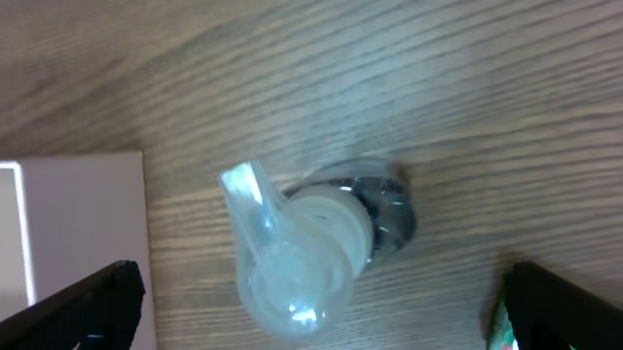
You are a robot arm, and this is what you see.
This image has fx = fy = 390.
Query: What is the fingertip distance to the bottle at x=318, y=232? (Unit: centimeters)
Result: Roughly 2.9 centimetres.
